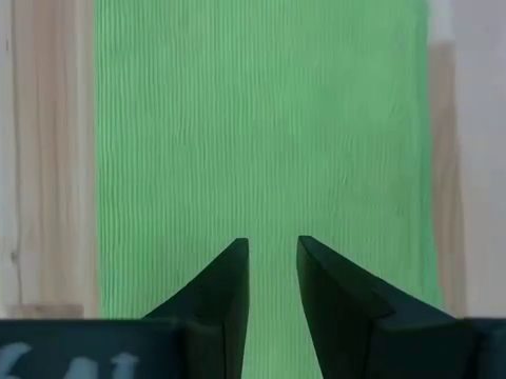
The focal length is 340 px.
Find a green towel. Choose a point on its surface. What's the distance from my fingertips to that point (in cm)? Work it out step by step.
Where the fingertips would meet: at (270, 253), depth ≈ 11.0 cm
Green towel: at (263, 100), depth ≈ 16.5 cm
Forward = object depth − fingertip depth = 16.5 − 11.0 = 5.5 cm
Right of the fingertips ≈ 0.1 cm
Down from the fingertips ≈ -6.4 cm
Total distance = √(forward² + right² + down²) = √(5.5² + 0.1² + (-6.4)²) = 8.4 cm
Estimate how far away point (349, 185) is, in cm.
16.1
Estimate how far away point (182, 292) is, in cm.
6.9
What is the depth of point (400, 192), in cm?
15.9
